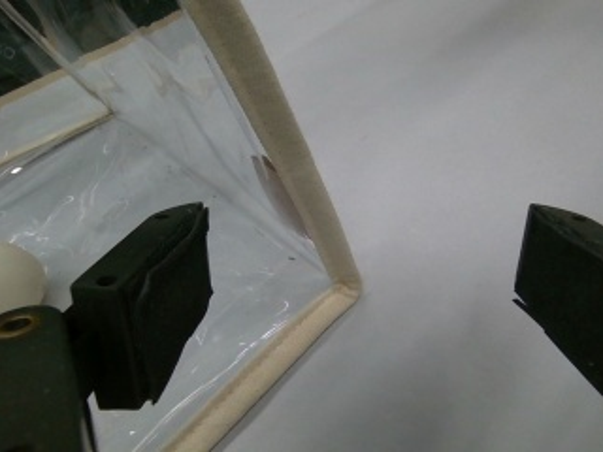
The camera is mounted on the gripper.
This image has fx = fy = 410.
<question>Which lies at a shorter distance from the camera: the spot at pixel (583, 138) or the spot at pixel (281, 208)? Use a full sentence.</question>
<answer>Between the spot at pixel (583, 138) and the spot at pixel (281, 208), the one that comes first in depth is the spot at pixel (281, 208).</answer>
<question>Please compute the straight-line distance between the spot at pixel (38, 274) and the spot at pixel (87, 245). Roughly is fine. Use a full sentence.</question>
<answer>The direct distance between the spot at pixel (38, 274) and the spot at pixel (87, 245) works out to 0.03 meters.</answer>
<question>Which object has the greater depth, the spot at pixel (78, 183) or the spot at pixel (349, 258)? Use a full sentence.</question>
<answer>For the spot at pixel (78, 183) versus the spot at pixel (349, 258), the deeper object is the spot at pixel (78, 183).</answer>
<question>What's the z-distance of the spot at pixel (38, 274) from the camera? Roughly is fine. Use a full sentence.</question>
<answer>In this image, the depth of the spot at pixel (38, 274) is roughly 0.19 meters.</answer>
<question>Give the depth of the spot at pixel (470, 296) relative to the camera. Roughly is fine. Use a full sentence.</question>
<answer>The spot at pixel (470, 296) sits 0.14 meters from the camera.</answer>
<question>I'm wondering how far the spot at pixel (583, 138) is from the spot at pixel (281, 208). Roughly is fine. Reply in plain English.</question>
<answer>Straight-line distance, the spot at pixel (281, 208) to the spot at pixel (583, 138): 0.15 meters.</answer>
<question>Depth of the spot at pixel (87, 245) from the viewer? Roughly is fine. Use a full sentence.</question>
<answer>Seen from the camera, the spot at pixel (87, 245) lies at a depth of 0.21 meters.</answer>
